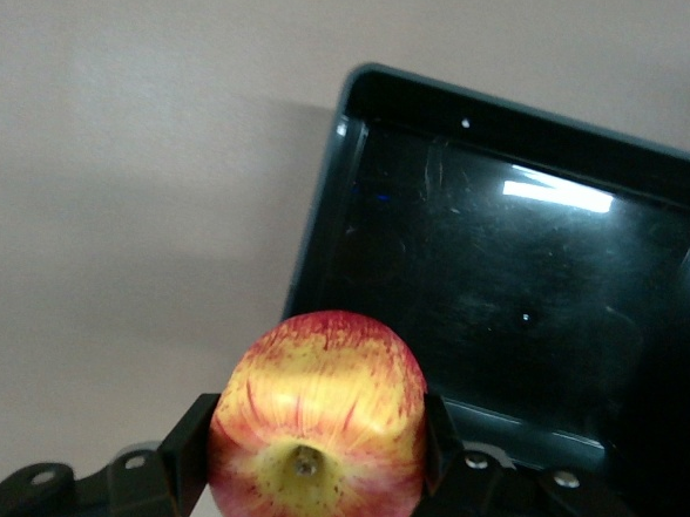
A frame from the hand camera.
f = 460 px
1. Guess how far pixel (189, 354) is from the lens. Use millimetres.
356 millimetres
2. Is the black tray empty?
Yes, it looks empty.
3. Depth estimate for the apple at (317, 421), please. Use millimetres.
119 millimetres
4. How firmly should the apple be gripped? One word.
Gently
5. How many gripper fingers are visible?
Two fingers
